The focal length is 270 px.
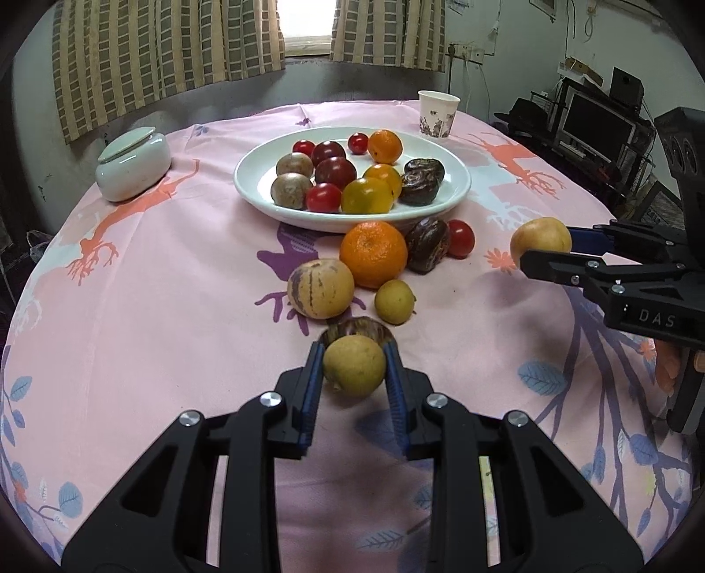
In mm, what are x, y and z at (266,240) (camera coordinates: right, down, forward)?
(-73, -33, 223)

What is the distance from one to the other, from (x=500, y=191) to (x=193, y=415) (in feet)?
1.209

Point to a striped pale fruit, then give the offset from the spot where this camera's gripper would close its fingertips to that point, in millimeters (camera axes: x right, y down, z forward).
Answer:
(320, 289), offset (-17, -29, 22)

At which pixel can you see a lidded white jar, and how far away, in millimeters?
[132, 165], 265 millimeters

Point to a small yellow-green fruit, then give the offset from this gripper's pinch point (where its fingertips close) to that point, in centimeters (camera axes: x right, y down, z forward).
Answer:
[354, 368], offset (0.1, 0.0, -2.8)

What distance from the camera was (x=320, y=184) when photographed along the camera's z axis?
0.224 metres

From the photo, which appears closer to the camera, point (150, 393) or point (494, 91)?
point (150, 393)

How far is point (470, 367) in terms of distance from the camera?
0.153 metres

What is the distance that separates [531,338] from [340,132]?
0.355 m

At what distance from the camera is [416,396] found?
8.0 cm

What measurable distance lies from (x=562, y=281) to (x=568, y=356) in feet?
0.277

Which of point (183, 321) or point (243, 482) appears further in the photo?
point (183, 321)

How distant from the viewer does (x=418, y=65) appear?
0.750 metres

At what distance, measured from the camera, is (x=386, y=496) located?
103 mm

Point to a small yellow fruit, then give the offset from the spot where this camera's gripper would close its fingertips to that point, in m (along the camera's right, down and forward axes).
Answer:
(395, 302), offset (0.026, -0.021, 0.032)

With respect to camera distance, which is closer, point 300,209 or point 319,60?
point 300,209

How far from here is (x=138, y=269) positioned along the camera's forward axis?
0.197 m

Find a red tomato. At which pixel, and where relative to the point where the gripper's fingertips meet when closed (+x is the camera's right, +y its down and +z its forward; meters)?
(461, 238), offset (0.089, -0.068, 0.075)

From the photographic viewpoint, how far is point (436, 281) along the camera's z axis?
0.655 ft

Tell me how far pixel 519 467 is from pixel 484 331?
137mm

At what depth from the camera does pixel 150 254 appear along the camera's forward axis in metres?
0.211

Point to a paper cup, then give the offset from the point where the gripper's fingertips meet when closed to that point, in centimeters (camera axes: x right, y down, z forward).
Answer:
[437,115], offset (14.0, -30.3, 23.7)

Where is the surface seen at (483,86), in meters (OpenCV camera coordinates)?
(0.655, -0.966, 0.978)
